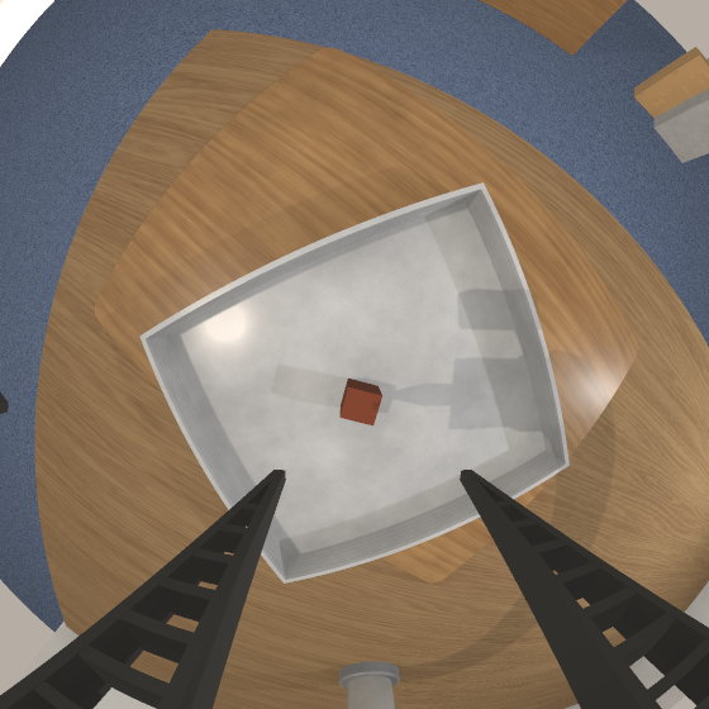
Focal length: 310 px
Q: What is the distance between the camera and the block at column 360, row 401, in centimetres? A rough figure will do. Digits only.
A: 20
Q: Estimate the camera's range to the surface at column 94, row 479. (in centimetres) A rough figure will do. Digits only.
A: 25
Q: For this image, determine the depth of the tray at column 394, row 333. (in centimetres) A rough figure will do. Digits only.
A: 23
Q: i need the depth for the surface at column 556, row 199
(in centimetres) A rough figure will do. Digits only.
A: 22
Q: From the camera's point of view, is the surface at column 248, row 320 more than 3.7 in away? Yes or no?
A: yes
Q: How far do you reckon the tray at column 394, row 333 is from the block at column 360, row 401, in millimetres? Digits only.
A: 59
